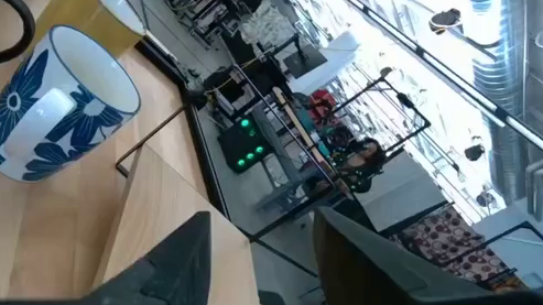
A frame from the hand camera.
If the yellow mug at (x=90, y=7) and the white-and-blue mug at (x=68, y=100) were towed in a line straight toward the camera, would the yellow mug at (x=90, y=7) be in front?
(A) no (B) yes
(A)

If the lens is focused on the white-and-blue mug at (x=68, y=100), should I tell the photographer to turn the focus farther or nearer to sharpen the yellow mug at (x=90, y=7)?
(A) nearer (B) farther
(B)

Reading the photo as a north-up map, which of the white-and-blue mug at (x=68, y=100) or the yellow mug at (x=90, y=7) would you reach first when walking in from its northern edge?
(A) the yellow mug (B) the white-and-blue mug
(A)

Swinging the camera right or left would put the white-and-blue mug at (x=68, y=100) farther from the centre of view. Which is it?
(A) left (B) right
(B)

